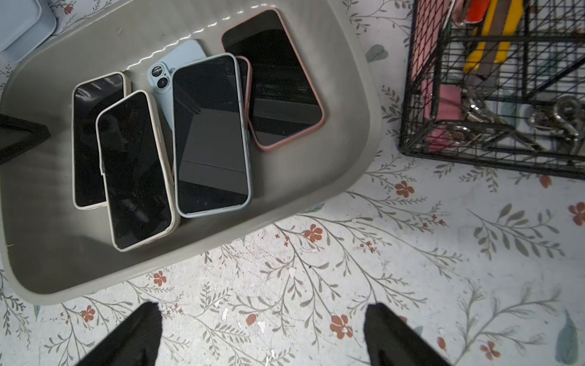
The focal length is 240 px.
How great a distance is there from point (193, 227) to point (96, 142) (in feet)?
0.494

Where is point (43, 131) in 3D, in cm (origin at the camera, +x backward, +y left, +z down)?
(-24.1, 28.2, -5.4)

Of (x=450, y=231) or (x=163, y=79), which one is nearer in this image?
(x=450, y=231)

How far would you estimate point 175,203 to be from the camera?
0.229 m

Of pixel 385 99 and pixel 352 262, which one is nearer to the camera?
pixel 352 262

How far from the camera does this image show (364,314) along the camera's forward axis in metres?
0.221

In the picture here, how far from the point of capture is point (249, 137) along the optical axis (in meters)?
0.246

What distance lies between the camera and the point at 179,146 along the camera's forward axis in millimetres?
235

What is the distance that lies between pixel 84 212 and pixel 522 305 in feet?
1.388

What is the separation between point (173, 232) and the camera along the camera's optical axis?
232 millimetres

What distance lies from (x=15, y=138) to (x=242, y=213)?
25.0cm

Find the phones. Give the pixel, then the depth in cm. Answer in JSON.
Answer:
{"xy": [210, 133], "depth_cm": 23.5}

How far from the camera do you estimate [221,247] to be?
236 mm

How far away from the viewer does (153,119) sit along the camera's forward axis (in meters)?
0.239

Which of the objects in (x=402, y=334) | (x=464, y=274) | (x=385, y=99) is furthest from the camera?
(x=385, y=99)

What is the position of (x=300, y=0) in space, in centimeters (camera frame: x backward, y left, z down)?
(-25.2, -0.8, -17.9)

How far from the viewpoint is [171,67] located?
10.53 inches

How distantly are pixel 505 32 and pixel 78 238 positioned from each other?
1.522 ft
